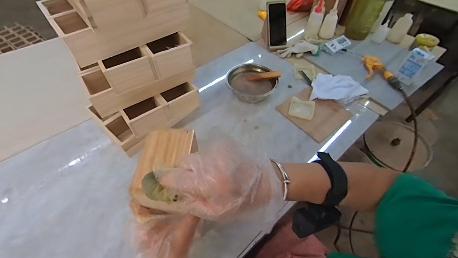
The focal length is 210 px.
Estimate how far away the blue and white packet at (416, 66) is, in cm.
75.3
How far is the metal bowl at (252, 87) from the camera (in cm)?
73.7
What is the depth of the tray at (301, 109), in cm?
69.8
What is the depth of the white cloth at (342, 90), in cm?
75.1
